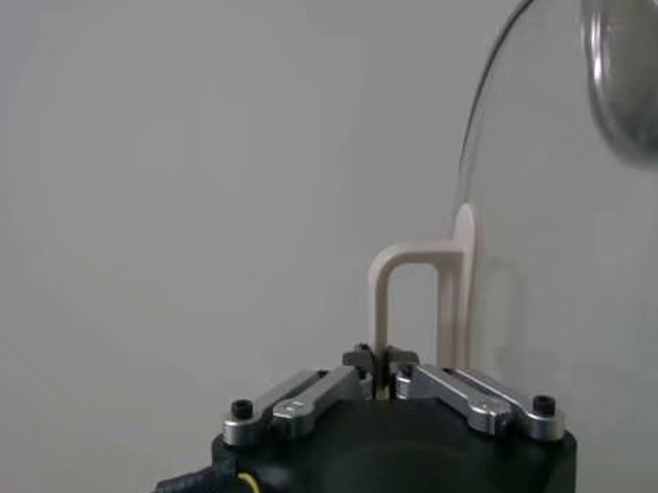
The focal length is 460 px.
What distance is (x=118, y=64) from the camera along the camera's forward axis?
0.605 metres

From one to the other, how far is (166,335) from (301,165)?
0.302 m

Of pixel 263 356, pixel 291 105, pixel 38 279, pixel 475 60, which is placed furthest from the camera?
pixel 38 279

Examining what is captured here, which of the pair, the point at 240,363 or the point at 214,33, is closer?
the point at 214,33

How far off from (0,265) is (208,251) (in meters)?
0.326

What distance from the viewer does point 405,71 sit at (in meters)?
0.535

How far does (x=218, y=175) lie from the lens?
0.597m

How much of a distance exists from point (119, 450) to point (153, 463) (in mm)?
54

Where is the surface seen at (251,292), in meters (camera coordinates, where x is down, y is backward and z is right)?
(0.061, -0.609, -0.102)

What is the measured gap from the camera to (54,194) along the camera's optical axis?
0.651 meters

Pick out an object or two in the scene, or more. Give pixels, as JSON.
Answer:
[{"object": "cover", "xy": [599, 295]}]

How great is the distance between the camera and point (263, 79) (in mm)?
569

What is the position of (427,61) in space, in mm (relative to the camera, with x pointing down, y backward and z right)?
(-217, -529, 116)

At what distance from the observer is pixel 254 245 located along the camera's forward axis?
599 millimetres

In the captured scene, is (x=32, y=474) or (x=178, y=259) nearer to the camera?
(x=178, y=259)

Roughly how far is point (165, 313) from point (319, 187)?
0.278 metres

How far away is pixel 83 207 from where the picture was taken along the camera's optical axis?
64.4 cm

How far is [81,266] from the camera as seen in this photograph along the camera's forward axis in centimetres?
65.8
